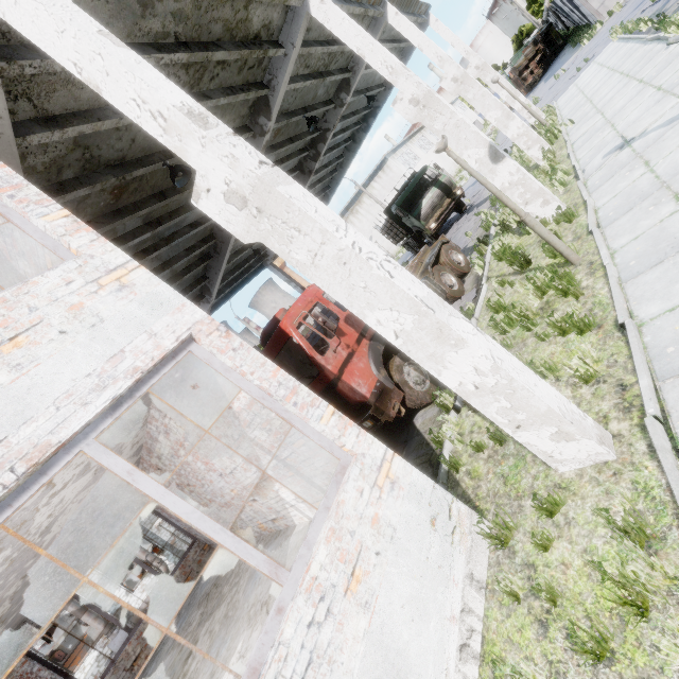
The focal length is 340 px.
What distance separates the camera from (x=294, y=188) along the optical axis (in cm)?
310

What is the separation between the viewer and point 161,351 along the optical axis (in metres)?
3.28

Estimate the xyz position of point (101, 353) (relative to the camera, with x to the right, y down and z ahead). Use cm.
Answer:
(-211, 13, 301)

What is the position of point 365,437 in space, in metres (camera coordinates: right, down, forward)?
(0.30, 1.12, 3.88)

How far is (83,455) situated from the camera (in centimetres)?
415

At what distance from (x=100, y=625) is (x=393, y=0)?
36089mm

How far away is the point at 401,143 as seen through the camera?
1617 inches

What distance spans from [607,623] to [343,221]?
3890 mm

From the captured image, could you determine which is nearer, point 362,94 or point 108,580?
point 362,94

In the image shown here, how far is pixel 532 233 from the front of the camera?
29.6 ft

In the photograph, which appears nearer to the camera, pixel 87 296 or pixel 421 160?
pixel 87 296

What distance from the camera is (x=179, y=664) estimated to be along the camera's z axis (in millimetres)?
6629

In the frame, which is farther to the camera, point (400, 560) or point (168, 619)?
point (168, 619)

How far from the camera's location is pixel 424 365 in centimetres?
356

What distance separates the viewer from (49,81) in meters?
4.75

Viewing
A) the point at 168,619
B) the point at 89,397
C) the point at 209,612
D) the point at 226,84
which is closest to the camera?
the point at 89,397

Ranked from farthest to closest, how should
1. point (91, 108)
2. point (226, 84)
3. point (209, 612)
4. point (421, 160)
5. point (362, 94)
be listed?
point (421, 160), point (362, 94), point (226, 84), point (209, 612), point (91, 108)

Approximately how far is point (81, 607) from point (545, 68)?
57.9 m

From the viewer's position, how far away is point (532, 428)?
3.51m

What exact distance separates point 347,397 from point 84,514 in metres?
5.41

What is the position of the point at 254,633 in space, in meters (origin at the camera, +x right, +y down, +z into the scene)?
(-1.19, 4.09, 4.72)

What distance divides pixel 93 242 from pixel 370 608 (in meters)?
4.44

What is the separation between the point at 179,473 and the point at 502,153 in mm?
10182
